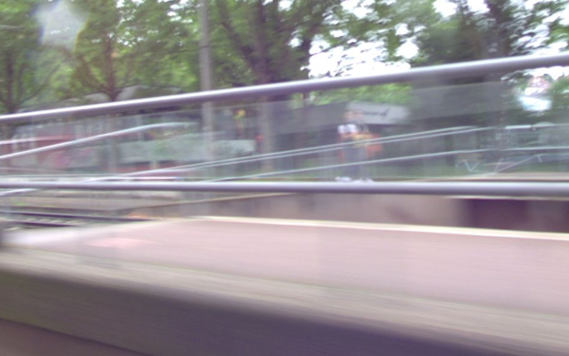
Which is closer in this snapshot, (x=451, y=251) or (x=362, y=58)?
(x=451, y=251)

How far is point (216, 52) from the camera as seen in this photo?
28.9 meters

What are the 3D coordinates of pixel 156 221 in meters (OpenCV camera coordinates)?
(-3.35, 1.10, 16.67)

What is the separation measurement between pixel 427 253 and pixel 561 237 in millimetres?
7682

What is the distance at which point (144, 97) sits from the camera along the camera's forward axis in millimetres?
37635

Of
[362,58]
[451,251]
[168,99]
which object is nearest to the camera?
[451,251]

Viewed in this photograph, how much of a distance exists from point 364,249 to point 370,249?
2.1 inches

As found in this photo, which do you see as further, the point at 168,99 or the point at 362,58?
the point at 362,58

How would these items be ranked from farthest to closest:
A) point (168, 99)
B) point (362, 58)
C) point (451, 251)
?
point (362, 58)
point (168, 99)
point (451, 251)

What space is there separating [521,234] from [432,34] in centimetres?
1567

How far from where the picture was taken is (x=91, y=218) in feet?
11.8

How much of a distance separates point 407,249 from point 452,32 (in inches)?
886

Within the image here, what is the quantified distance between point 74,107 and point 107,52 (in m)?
7.73

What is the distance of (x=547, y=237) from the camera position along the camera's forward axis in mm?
10888

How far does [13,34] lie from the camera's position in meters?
24.5

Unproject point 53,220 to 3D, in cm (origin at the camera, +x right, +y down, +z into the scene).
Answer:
(-670, 119, 1866)

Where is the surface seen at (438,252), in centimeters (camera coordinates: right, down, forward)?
(101, 47, 416)

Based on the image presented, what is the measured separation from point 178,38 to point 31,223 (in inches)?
777

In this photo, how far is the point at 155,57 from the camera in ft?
123

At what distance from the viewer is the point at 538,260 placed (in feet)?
12.0

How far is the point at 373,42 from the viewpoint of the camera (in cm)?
3815

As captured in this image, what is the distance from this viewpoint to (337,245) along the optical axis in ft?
15.2
